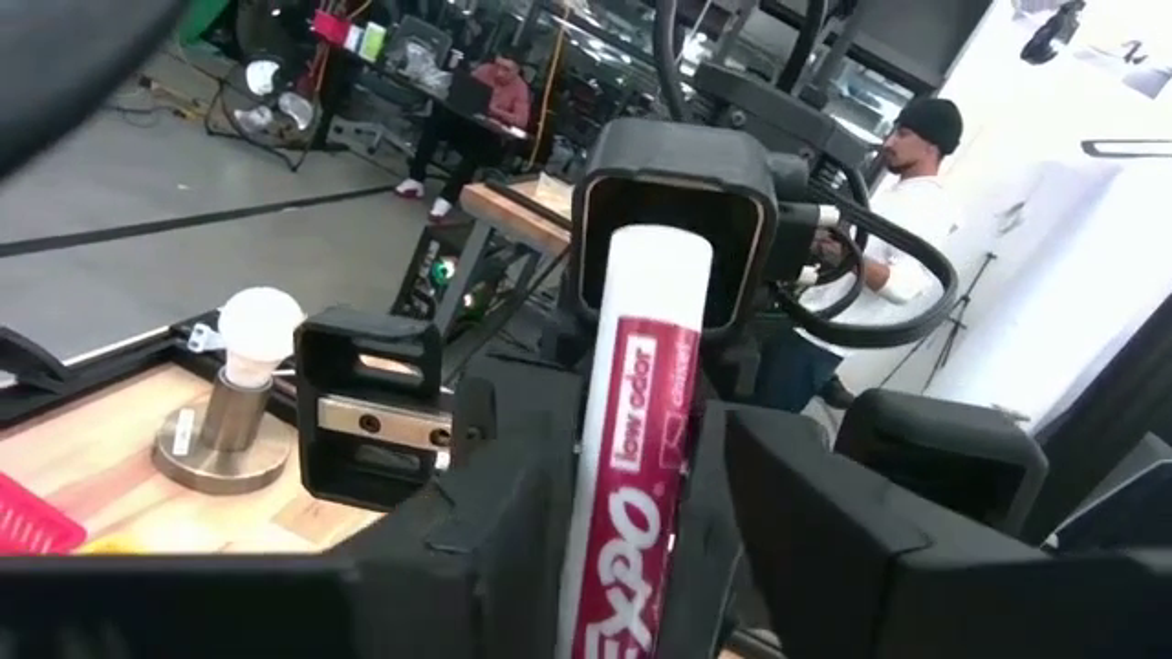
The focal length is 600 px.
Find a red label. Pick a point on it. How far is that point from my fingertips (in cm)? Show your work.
Where the fingertips would meet: at (644, 439), depth ≈ 11.0 cm
Red label: at (652, 368), depth ≈ 10.3 cm
Forward = object depth - fingertip depth = 10.3 - 11.0 = -0.7 cm
Right of the fingertips ≈ 0.1 cm
Down from the fingertips ≈ -1.3 cm
Straight-line distance = √(forward² + right² + down²) = √((-0.7)² + 0.1² + (-1.3)²) = 1.5 cm
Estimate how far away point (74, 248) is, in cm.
206.0
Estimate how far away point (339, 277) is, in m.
2.799
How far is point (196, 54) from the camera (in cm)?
432.5
